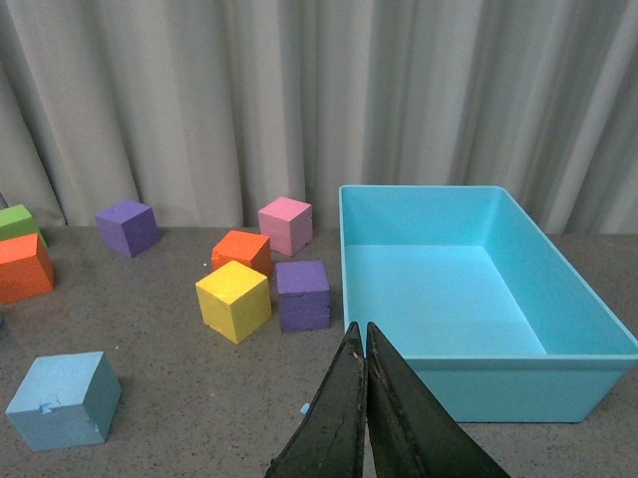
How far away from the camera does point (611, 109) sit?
0.599 metres

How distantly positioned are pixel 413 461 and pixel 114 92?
0.676 metres

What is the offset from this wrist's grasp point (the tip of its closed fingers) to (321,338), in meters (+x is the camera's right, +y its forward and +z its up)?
(-0.006, 0.365, -0.088)

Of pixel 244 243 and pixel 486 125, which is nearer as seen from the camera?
pixel 244 243

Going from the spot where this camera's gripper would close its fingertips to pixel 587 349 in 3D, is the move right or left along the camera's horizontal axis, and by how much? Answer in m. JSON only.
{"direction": "right", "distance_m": 0.245}

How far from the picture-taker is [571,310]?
1.303ft

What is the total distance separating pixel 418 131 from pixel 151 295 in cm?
47.7

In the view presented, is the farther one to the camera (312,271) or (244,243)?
(244,243)

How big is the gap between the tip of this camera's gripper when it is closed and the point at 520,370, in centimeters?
27.7

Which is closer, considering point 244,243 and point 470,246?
point 244,243

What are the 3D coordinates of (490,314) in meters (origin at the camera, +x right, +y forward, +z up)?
(0.215, 0.496, -0.088)

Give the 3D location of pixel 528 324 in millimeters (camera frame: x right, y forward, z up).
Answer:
(254, 478, -98)

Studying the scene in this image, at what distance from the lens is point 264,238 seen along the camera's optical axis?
1.766ft

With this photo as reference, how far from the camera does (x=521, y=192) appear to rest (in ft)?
2.190

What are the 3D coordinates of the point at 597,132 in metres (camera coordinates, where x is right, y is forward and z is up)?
(0.425, 0.601, 0.170)

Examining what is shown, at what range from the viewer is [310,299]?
448mm

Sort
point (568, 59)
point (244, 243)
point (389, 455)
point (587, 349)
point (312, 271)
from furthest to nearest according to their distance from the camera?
point (568, 59)
point (244, 243)
point (312, 271)
point (587, 349)
point (389, 455)

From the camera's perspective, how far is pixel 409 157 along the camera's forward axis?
2.223 feet

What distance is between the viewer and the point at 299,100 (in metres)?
0.595

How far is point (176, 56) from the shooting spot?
543 millimetres

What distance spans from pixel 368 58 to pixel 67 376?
1.712 feet

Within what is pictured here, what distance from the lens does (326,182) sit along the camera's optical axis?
69.5 centimetres

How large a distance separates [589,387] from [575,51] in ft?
1.610

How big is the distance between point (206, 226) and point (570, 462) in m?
0.589

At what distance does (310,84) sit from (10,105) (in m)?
0.449

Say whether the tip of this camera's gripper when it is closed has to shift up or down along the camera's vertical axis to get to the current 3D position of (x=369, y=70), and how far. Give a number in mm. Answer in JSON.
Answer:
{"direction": "up", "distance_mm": 271}

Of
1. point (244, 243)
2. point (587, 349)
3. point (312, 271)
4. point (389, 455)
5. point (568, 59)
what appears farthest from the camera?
point (568, 59)
